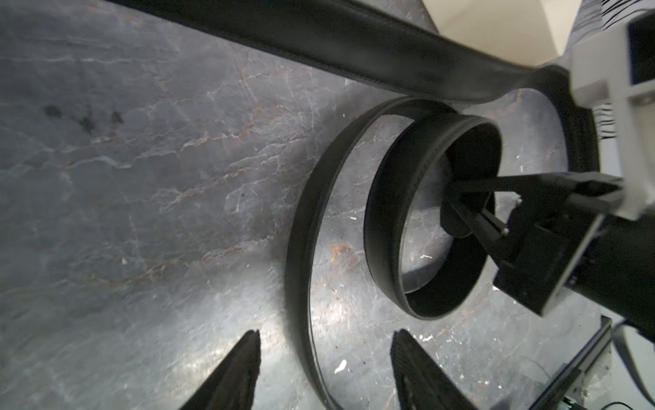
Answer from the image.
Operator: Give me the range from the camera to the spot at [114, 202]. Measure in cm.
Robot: 10.9 cm
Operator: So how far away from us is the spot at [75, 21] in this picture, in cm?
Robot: 10.2 cm
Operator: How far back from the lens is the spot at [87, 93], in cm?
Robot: 10.4 cm
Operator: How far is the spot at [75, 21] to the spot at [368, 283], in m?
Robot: 0.215 m
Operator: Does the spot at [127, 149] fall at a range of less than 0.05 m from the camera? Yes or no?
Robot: No
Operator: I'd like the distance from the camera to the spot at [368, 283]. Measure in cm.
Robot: 18.3 cm
